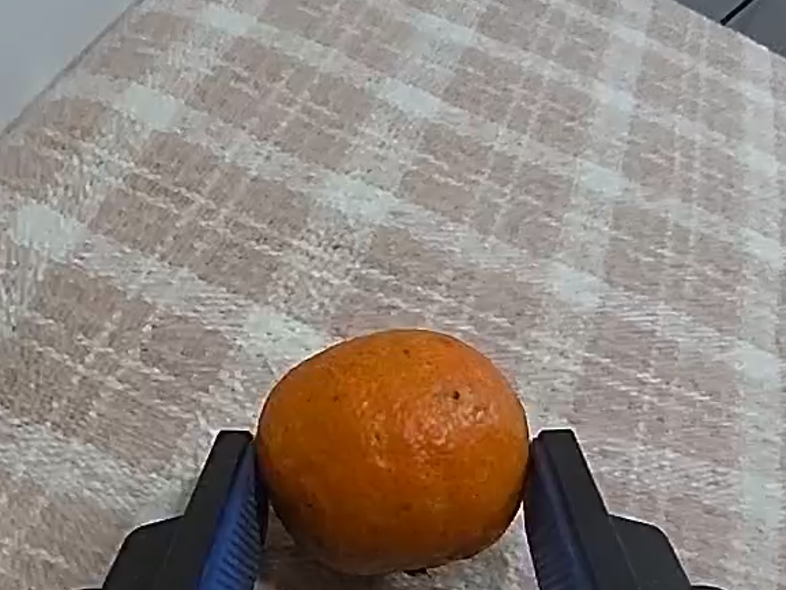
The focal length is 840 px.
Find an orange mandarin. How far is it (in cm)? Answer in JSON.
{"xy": [394, 447], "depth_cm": 10.1}
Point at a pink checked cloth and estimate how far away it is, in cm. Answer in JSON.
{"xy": [546, 149], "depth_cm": 20.6}
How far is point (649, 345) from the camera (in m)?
0.173
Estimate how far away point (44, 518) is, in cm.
11.5
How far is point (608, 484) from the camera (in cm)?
14.7
